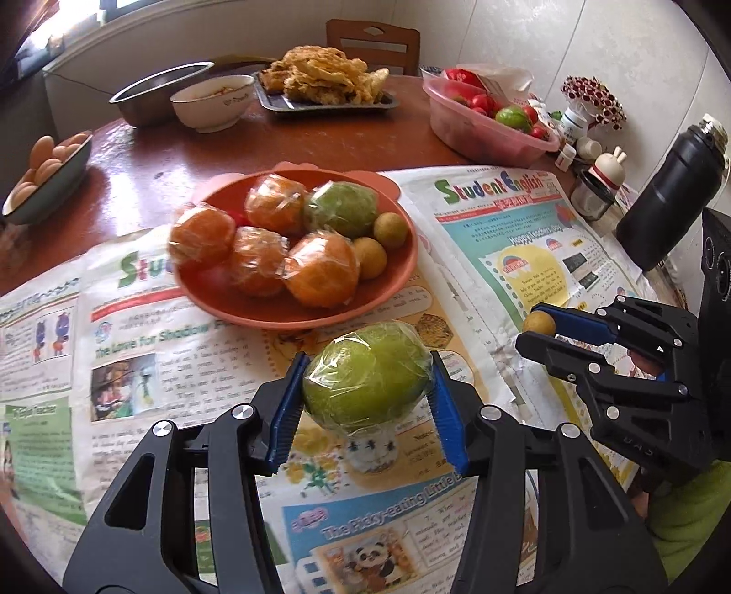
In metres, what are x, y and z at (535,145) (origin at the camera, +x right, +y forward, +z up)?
(0.196, 0.250, 0.169)

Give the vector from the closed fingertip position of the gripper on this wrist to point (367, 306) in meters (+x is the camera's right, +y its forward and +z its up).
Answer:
(0.001, 0.013, 0.028)

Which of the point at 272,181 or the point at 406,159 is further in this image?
the point at 406,159

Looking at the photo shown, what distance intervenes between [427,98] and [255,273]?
1.762ft

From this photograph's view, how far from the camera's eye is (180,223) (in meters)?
0.122

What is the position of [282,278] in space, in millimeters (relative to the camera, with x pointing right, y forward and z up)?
(-41, 136, 7)

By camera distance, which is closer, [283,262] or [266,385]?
[266,385]

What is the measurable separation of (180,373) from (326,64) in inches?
16.51

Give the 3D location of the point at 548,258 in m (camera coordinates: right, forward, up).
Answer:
(0.180, 0.235, 0.033)

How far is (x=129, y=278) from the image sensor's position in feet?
0.491

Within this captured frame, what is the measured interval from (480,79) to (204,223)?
1.581 feet

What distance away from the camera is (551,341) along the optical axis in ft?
0.416

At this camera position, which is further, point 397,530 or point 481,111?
point 481,111

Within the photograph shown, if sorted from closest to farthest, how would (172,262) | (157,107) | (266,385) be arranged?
1. (266,385)
2. (172,262)
3. (157,107)

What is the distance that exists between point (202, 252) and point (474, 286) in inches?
7.08

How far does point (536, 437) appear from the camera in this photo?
68 millimetres

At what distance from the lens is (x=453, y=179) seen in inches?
10.40

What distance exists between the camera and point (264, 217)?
0.169 metres

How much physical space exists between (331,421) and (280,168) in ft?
0.621

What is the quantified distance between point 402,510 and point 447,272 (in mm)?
160

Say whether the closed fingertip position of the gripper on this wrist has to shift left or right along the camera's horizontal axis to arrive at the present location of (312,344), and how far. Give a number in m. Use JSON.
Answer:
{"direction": "left", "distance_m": 0.029}

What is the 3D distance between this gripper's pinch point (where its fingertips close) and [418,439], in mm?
52

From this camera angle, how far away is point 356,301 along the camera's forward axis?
0.528ft

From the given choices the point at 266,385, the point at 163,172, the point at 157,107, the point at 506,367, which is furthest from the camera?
the point at 157,107

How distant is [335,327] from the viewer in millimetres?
162

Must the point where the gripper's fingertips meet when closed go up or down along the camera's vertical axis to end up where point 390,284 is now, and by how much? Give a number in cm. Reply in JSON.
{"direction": "up", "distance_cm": 3.9}

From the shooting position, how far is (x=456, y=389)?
0.091 metres
